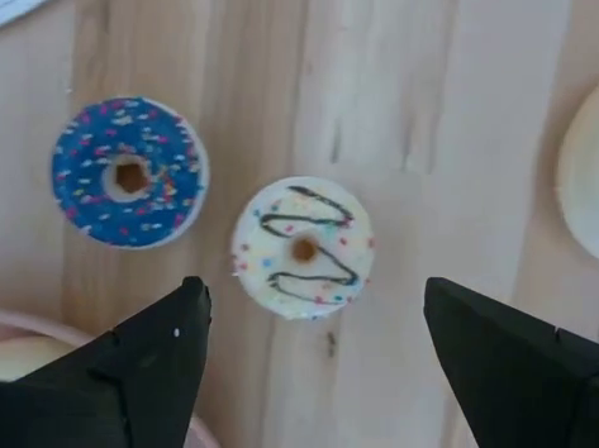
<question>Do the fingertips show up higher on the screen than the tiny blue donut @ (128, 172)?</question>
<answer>No.</answer>
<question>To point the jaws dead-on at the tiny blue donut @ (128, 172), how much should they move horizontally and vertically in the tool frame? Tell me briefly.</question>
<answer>The gripper should go 0.058 metres left and 0.025 metres up.</answer>
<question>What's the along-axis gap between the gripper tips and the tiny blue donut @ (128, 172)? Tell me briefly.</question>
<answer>0.031 metres in the pointing direction.</answer>
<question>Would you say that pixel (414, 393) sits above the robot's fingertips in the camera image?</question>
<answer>No.</answer>
